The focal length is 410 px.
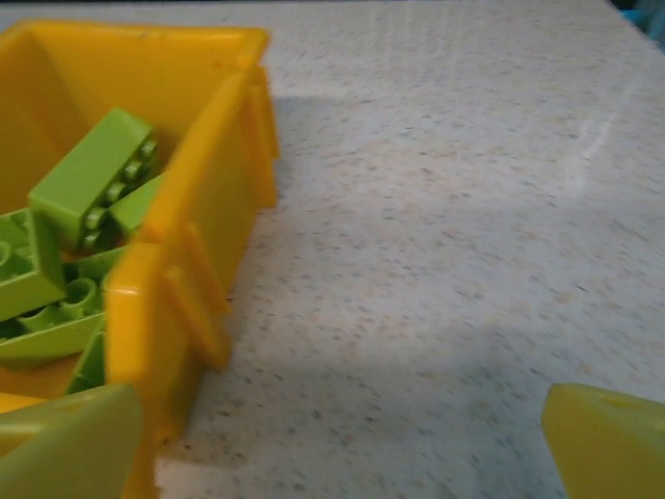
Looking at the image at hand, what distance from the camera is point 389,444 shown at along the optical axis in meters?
0.144

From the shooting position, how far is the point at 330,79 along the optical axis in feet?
0.999

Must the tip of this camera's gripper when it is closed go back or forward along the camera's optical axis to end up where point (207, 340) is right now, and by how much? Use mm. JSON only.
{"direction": "forward", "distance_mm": 42}

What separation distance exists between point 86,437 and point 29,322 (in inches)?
3.93

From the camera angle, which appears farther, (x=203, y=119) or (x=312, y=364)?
(x=312, y=364)

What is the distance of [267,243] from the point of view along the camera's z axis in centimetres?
20.4

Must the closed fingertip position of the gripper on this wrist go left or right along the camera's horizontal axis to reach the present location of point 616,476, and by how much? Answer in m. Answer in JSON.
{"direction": "right", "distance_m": 0.048}

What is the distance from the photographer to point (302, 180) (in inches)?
9.17

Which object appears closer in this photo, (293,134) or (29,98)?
(29,98)

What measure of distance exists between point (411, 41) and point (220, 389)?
0.317 metres

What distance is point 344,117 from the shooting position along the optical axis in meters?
0.272

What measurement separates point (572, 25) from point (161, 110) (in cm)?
36.2

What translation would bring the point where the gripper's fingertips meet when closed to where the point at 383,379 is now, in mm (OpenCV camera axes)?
(18, 15, 66)

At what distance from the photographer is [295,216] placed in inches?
8.47

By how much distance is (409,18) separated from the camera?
1.224 feet

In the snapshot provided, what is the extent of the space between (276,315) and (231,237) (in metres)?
0.039

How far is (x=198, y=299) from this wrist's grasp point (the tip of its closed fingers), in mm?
55

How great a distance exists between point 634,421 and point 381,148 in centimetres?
20.5

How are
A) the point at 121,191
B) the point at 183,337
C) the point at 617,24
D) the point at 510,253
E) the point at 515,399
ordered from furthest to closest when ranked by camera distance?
the point at 617,24
the point at 510,253
the point at 121,191
the point at 515,399
the point at 183,337

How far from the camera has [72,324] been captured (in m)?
0.147

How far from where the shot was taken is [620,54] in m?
0.325

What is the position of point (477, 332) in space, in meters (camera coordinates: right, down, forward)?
(0.061, 0.033, 0.172)

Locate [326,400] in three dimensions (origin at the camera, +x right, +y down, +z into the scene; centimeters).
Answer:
(-0.3, 5.6, 15.4)

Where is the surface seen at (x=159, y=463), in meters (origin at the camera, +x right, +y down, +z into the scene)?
(-0.061, 0.073, 0.141)

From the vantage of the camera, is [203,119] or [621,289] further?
[621,289]

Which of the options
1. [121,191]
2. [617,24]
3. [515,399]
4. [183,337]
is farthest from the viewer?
[617,24]

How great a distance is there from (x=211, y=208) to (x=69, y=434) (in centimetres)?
8.8
